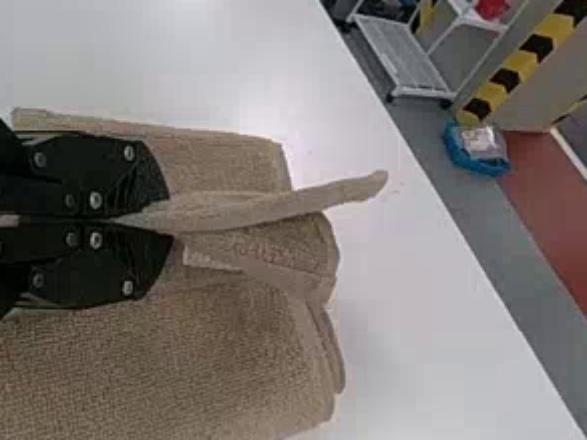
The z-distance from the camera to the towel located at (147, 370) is 22.7 centimetres.
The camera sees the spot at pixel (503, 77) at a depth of 198.6 centimetres.
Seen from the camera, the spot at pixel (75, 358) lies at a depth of 21.8 centimetres.
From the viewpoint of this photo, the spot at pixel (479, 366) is 33.3 centimetres away.
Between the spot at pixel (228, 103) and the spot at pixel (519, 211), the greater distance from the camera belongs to the spot at pixel (519, 211).
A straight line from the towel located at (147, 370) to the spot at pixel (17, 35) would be 27.7 centimetres long.
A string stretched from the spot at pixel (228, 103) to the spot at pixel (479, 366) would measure 30.2 centimetres.
